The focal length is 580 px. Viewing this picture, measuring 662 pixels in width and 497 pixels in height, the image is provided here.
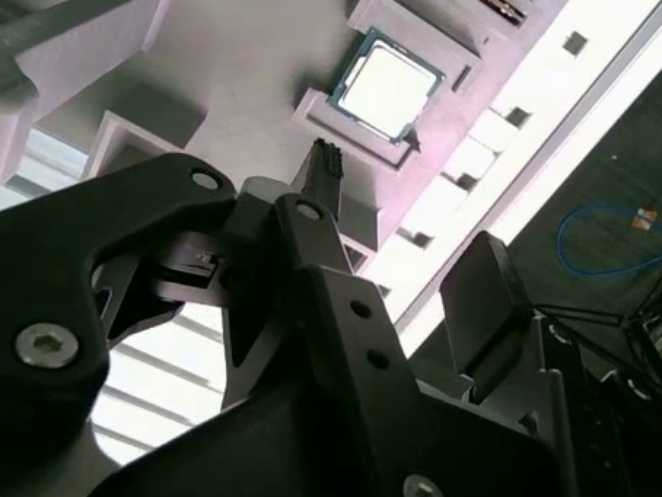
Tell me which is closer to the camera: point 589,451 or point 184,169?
point 589,451

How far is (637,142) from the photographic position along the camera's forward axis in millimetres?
1141

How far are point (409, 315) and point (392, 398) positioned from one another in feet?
0.872

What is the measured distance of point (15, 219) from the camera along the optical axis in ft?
0.273

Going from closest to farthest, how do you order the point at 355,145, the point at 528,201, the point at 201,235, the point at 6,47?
the point at 201,235
the point at 6,47
the point at 355,145
the point at 528,201

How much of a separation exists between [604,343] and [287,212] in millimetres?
1386

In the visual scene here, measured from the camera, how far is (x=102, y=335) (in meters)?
0.073

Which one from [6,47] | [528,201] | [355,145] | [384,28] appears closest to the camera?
[6,47]

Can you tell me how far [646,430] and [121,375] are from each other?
13.19 inches

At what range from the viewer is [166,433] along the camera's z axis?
15.76 inches

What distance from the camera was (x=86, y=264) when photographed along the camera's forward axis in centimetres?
8.2

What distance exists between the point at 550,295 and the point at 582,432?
1.362 metres

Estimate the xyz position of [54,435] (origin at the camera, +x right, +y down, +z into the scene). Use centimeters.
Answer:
(-3.2, 2.1, 6.7)

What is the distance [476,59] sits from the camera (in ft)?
0.782

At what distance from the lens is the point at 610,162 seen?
117.1 cm

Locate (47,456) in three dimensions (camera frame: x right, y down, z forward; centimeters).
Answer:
(-3.2, 2.4, 6.7)

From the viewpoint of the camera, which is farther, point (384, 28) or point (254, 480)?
point (384, 28)

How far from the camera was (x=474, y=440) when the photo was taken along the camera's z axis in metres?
0.084

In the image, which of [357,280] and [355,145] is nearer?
[357,280]

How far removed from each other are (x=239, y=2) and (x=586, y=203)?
1.146 metres

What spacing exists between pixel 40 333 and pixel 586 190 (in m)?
1.285

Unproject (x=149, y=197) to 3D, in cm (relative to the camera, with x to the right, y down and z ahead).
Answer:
(-3.1, -0.9, 10.1)

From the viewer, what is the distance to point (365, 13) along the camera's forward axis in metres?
0.232
